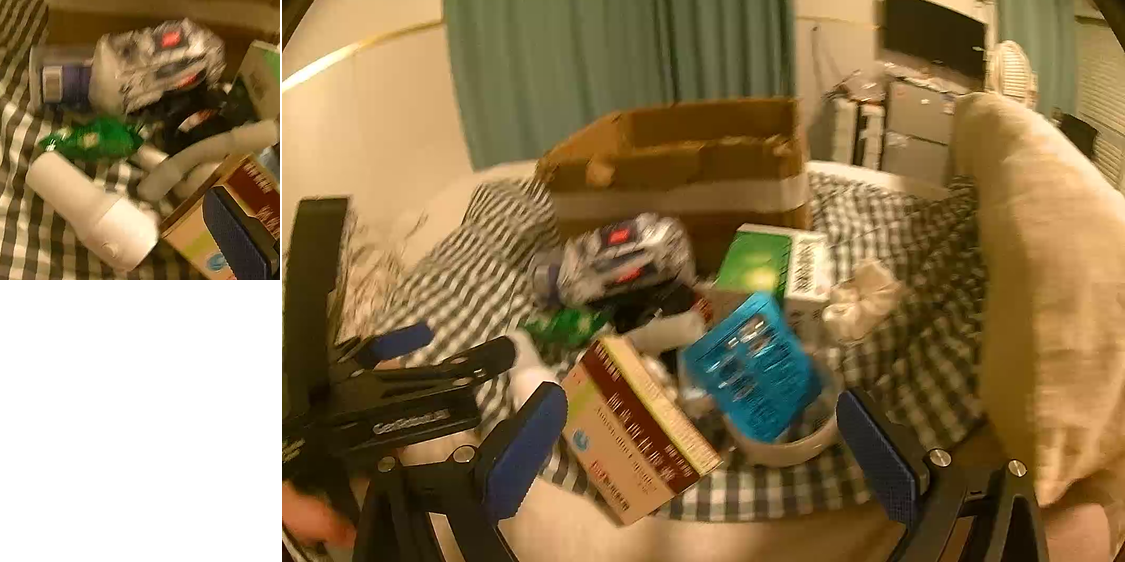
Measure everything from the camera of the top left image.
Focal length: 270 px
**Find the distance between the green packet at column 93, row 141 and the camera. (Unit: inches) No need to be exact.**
The green packet at column 93, row 141 sits about 8 in away.

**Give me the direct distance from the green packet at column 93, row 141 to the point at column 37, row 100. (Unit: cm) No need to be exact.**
approx 7 cm

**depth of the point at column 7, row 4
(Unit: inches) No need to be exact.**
Looks like 14 in.

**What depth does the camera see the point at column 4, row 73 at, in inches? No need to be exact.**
It's 10 in away.

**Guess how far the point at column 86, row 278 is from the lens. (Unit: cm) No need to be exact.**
Depth: 17 cm.

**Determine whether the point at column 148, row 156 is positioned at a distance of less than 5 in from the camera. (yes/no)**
No.

